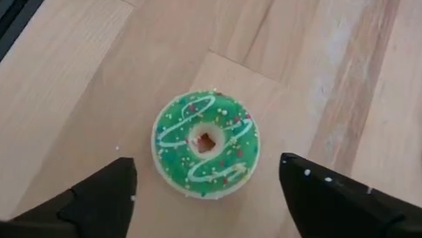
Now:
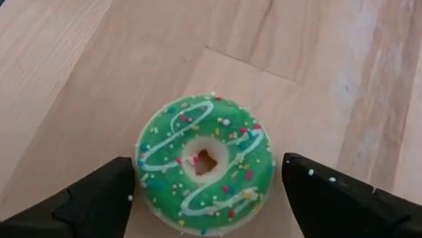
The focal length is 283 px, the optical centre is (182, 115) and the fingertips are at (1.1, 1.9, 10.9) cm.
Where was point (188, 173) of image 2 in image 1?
[193, 151]
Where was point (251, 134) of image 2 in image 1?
[242, 122]
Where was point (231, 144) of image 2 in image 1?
[227, 129]
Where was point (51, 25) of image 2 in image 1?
[82, 26]
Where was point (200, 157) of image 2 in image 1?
[202, 139]
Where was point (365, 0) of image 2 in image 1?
[342, 18]
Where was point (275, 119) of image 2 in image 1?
[263, 111]
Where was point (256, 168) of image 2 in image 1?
[245, 149]
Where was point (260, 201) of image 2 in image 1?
[247, 173]
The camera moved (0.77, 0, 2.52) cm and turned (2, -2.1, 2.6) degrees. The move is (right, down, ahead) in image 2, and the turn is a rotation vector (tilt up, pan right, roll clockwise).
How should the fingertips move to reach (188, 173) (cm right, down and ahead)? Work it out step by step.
Same point in image 1: (193, 151)
Lens distortion: small
Corrected for the turn = (193, 151) rotated by (-2, 2.1, -2.6) degrees = (205, 160)
Shift in x = 205 - 188 = 17 px
Pixels from centre = 205 - 182 = 23 px
Depth = (focal length × move right - pixels from centre × move ahead) / shift = (283 × 0.77 - 23 × 2.52) / 17 = (217.91 - 57.96) / 17 = 159.95 / 17 = 9.4 cm
Right of the camera = (x - centre x) × depth / focal length = (188 - 182) × 9.4 / 283 = 0.2 cm
Down from the camera = (y - centre y) × depth / focal length = (173 - 115) × 9.4 / 283 = 1.9 cm
From the fingertips = (right, down, depth) - fingertips = (0.2, 1.9, 9.4) - (1.1, 1.9, 10.9) = (-0.9, 0.0, -1.5) cm
Would closing now pinch that exact spot? yes
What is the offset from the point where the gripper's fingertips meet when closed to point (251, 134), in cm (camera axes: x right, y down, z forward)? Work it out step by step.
Same point in image 1: (242, 122)
Lens distortion: small
Corrected for the turn = (242, 122) rotated by (-2, 2.1, -2.6) degrees = (253, 129)
Shift in y = 129 - 134 = -5 px, too small to triangulate
Estimated depth ≈ 9.2 cm
Right of the camera = (x - centre x) × depth / focal length = (251 - 182) × 9.2 / 283 = 2.2 cm
Down from the camera = (y - centre y) × depth / focal length = (134 - 115) × 9.2 / 283 = 0.6 cm
From the fingertips = (right, down, depth) - fingertips = (2.2, 0.6, 9.2) - (1.1, 1.9, 10.9) = (1.1, -1.3, -1.7) cm
Would closing now pinch that exact spot? maybe
